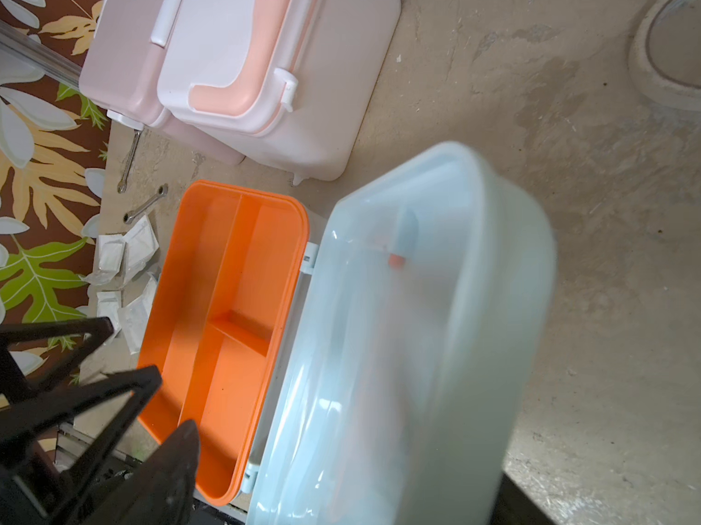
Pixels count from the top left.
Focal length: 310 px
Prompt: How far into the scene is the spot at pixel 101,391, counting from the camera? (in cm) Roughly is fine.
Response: approx. 15 cm

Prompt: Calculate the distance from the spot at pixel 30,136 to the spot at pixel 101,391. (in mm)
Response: approx. 776 mm

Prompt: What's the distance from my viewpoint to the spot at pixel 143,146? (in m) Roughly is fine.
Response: approx. 0.59 m

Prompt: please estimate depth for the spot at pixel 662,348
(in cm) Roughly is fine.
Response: approx. 23 cm

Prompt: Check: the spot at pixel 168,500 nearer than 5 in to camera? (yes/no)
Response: yes

